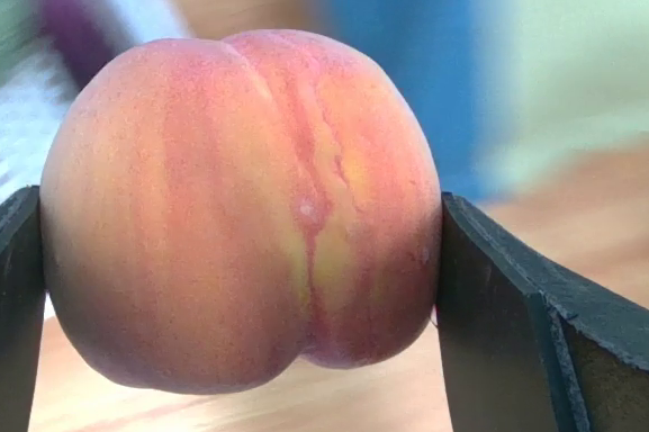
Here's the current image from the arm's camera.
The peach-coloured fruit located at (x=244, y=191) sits 4.6 in from the camera.
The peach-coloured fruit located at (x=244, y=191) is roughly 2.8 in across.
